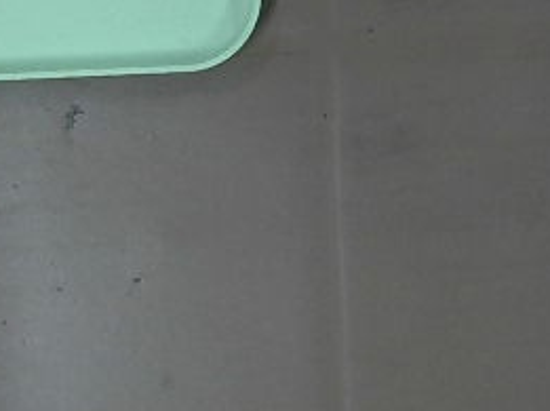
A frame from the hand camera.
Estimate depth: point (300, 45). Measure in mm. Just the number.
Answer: 446
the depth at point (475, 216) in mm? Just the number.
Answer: 461
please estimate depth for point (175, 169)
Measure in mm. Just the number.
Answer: 457
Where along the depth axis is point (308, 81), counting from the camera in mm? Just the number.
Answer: 449
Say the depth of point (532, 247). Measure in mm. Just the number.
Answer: 463
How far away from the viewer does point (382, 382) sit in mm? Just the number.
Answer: 476
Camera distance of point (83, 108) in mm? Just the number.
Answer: 452
